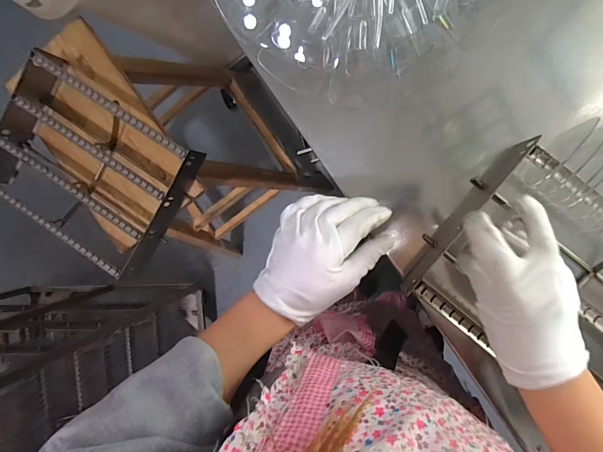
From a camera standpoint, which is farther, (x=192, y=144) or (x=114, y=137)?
(x=192, y=144)

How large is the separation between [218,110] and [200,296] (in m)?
0.651

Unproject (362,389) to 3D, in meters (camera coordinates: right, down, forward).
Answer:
(0.044, 0.117, 0.262)

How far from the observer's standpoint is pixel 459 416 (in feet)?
0.860

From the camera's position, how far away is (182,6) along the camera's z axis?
0.855 m

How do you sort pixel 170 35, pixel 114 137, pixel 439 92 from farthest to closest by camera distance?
pixel 170 35, pixel 439 92, pixel 114 137

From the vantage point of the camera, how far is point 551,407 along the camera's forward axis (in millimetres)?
276

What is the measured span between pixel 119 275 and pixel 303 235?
0.432m

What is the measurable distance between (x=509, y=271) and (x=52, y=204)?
0.737 meters

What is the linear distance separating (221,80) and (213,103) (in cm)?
27.9

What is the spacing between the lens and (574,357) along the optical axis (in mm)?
272

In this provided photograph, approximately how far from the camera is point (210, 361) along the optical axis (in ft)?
1.026

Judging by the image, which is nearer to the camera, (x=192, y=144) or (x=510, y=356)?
(x=510, y=356)

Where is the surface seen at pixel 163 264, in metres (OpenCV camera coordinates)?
(-0.424, 0.121, 1.204)

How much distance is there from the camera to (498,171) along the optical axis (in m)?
0.392

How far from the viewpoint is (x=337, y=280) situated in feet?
1.069

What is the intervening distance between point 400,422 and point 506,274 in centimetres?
13.4

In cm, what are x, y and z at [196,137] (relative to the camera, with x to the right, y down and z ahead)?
(-36.8, -31.7, 136.9)

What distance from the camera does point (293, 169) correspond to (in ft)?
3.571

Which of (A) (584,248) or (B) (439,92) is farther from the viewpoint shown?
(B) (439,92)

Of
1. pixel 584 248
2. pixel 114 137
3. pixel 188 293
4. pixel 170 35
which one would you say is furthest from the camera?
pixel 188 293

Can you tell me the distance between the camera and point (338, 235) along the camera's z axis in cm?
31.4

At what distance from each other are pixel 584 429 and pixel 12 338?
1.279 m
